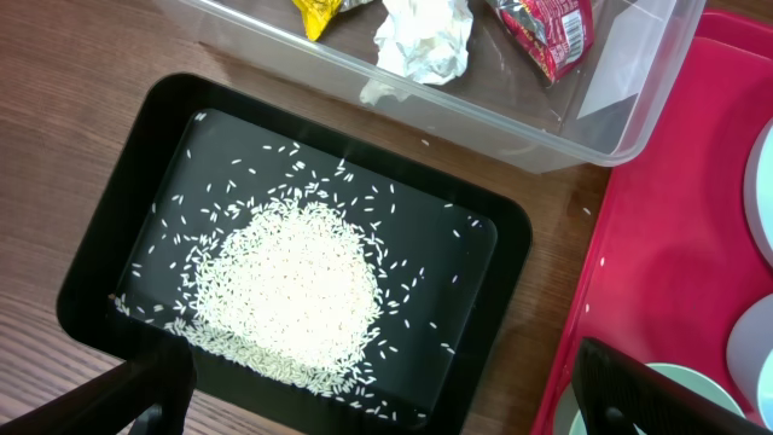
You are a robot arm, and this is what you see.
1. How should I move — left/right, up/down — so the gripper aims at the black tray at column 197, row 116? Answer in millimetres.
139 millimeters to the left and 13 millimeters up
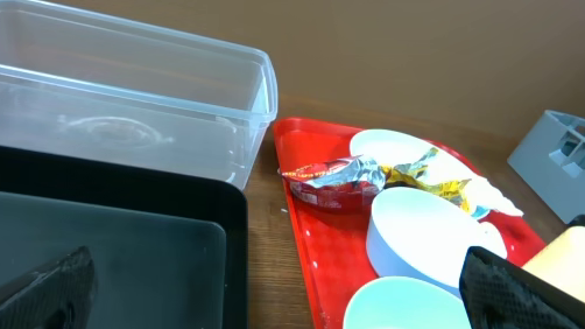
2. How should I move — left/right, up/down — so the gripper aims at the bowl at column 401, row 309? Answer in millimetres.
88 millimeters to the right and 165 millimeters down
